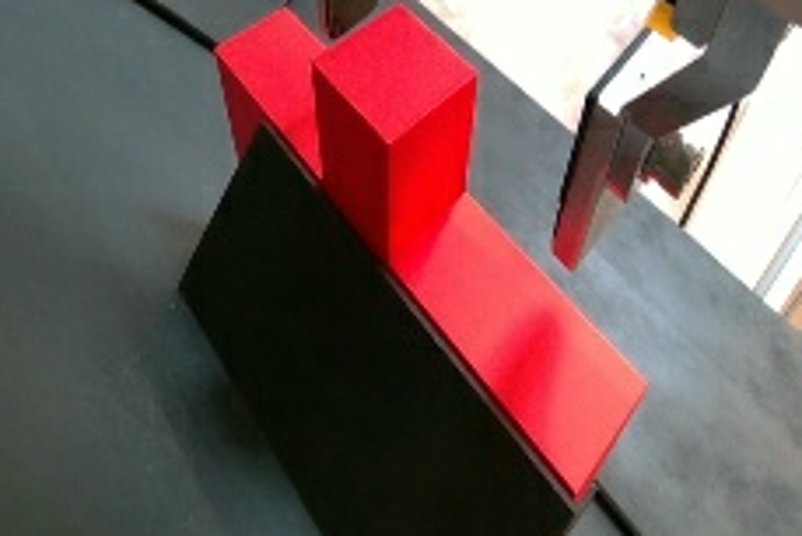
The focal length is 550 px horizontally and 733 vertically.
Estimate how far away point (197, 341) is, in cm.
16.1
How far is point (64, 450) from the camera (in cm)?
10.5
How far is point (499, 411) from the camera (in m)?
0.126
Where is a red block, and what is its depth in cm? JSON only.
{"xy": [393, 106], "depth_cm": 12.8}
